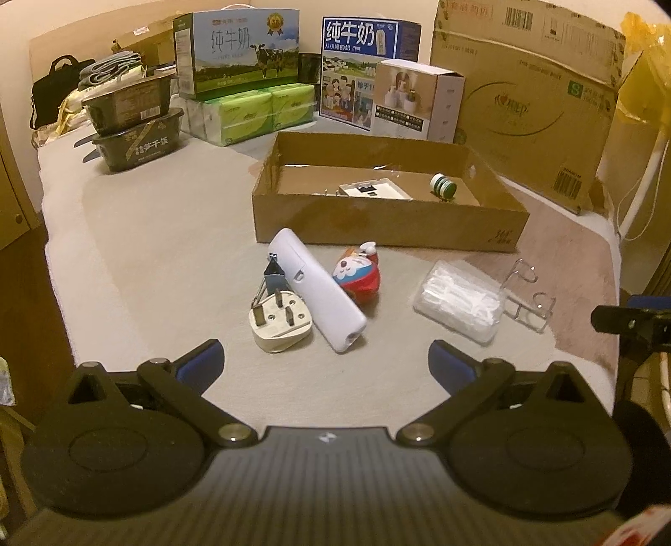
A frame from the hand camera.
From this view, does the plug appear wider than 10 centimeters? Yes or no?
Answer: No
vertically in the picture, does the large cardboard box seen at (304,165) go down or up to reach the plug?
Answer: Down
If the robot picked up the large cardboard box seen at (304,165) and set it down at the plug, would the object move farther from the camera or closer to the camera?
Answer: Closer
